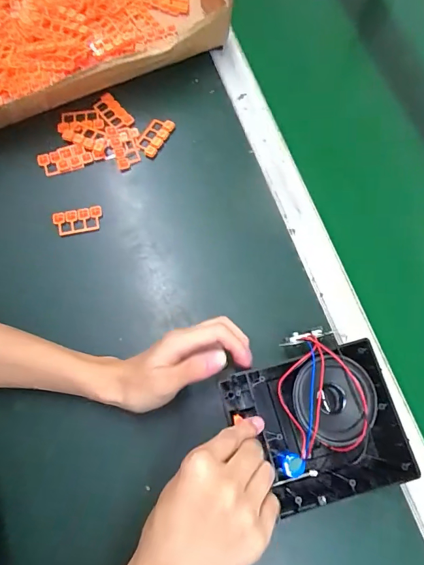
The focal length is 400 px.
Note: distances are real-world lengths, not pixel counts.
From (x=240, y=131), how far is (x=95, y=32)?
0.23 meters

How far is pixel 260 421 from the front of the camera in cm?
32.7

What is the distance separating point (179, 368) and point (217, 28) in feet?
1.32

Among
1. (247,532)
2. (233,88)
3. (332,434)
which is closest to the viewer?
(247,532)

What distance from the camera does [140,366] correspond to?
35.0 centimetres

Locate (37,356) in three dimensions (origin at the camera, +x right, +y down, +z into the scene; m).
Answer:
(-0.163, 0.070, 0.375)

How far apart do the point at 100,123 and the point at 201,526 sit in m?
0.45

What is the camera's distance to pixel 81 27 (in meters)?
0.52

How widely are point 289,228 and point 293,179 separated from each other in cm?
6.5

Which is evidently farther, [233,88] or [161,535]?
[233,88]

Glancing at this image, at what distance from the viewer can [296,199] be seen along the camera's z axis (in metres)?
0.47

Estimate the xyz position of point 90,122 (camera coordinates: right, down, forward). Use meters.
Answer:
(-0.148, -0.194, 0.493)

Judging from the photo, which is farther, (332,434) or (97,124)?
(97,124)

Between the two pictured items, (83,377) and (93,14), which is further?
(93,14)

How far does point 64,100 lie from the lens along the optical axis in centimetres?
49.0

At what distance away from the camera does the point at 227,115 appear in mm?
502

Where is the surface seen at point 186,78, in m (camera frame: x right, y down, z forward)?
(-0.032, -0.260, 0.517)

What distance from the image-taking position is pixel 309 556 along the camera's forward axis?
14.59 inches

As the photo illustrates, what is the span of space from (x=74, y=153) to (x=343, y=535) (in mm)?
498

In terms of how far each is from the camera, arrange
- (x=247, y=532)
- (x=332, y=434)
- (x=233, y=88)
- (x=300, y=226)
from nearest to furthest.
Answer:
(x=247, y=532)
(x=332, y=434)
(x=300, y=226)
(x=233, y=88)

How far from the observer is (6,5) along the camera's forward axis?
1.722 feet

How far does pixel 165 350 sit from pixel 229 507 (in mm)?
139

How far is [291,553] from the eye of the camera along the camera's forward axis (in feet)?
1.23
